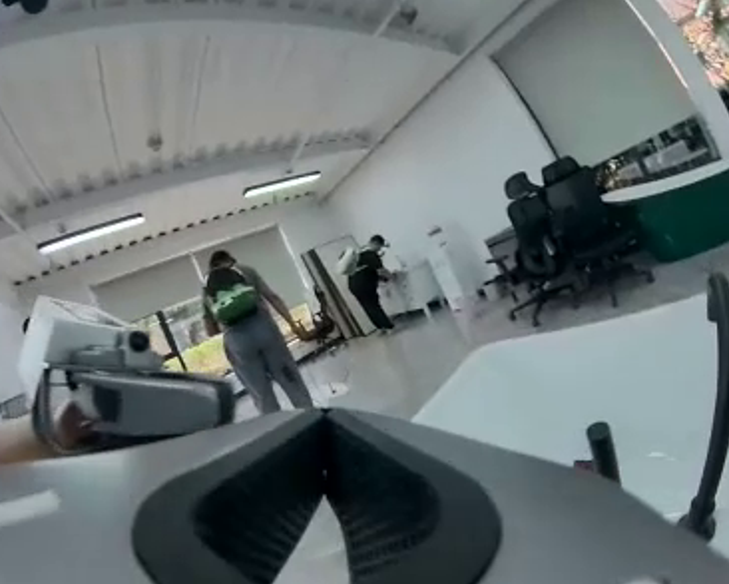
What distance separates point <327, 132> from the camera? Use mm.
around 3601 millimetres
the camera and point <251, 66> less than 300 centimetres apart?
yes
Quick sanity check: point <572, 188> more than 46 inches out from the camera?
yes
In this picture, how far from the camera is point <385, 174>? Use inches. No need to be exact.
around 168 inches
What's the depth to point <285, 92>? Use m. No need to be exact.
around 2.41 metres
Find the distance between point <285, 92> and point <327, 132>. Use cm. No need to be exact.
around 123 centimetres
